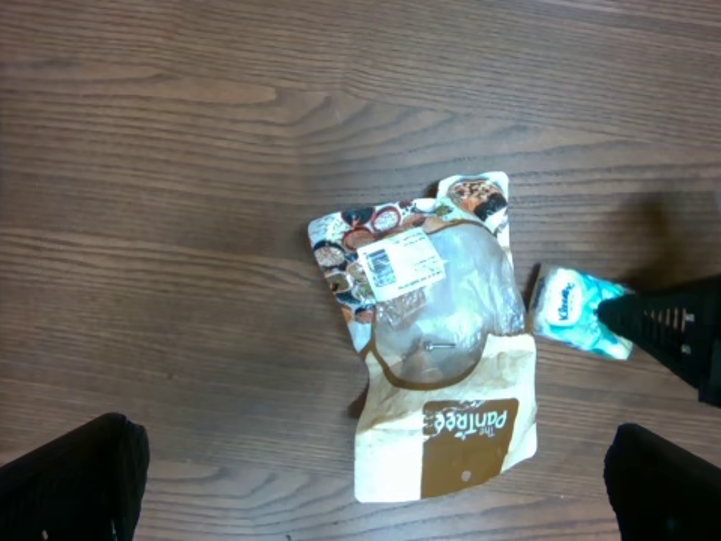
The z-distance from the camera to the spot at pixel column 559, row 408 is 15 inches.
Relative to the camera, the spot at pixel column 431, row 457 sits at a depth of 13 inches.
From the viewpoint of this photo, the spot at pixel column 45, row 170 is 14 inches away.
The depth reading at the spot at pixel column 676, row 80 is 14 inches.
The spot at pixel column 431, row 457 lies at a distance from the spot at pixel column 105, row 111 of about 13 inches.
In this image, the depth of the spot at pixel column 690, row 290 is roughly 11 inches.
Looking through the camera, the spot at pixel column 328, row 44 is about 14 inches away.
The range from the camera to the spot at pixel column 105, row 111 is 14 inches.
